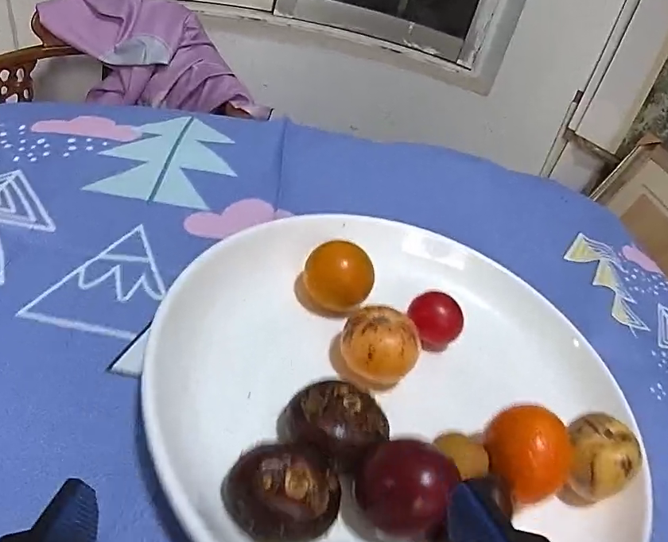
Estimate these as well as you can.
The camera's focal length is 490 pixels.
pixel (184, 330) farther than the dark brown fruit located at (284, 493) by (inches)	2.0
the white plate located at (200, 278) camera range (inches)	8.7
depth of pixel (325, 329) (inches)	10.0
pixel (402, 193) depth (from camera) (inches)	16.4
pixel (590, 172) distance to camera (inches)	56.7
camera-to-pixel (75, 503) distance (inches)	3.3
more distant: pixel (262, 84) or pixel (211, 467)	pixel (262, 84)
